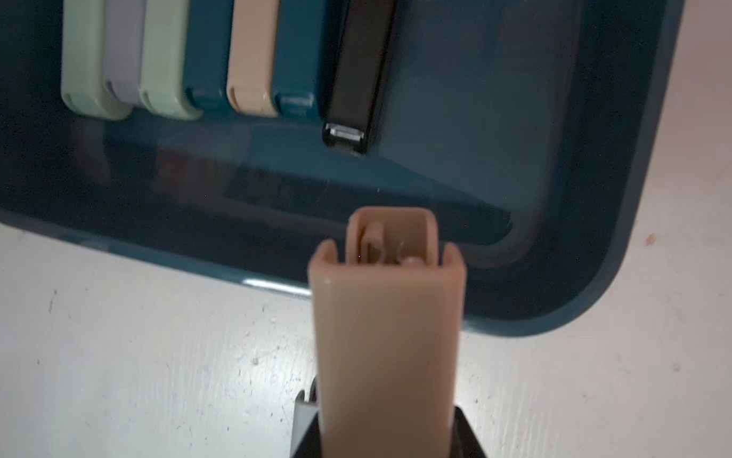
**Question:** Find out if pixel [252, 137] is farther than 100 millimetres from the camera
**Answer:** Yep

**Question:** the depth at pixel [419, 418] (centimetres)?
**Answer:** Approx. 7.2 centimetres

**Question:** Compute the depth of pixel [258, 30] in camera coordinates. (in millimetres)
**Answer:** Approx. 212 millimetres

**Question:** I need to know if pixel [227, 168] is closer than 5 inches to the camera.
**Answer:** Nope

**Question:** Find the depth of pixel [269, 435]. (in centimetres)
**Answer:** Approx. 26.1 centimetres

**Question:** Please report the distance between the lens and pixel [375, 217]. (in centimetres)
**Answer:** Approx. 7.8 centimetres

